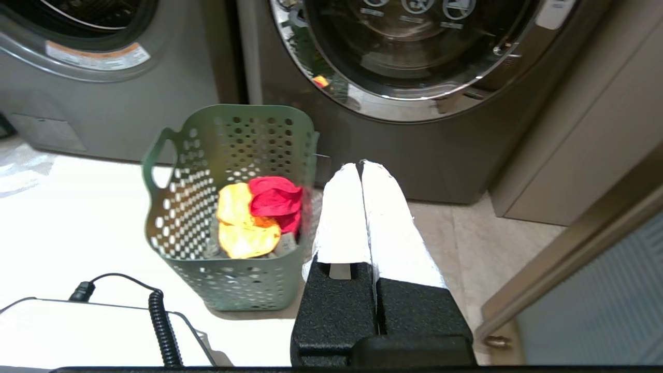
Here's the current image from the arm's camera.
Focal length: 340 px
the move from the red garment near x=277, y=195 to the yellow-orange garment near x=249, y=233 in camera left/right, up/down, forward/back? (in centimeters)
5.8 cm to the left, 8.5 cm down, 1.5 cm back.
Given a maximum jaw aperture of 48 cm, is the laundry basket near x=240, y=143 narrow enough to be grasped between the jaws? Answer yes or no.
Yes.
If the yellow-orange garment near x=249, y=233 marks the destination, how far should the laundry basket near x=240, y=143 travel left/right, up/down and forward/back as the camera sees it? (in centimeters)
3.8 cm to the right, 20.8 cm down, 6.3 cm back.
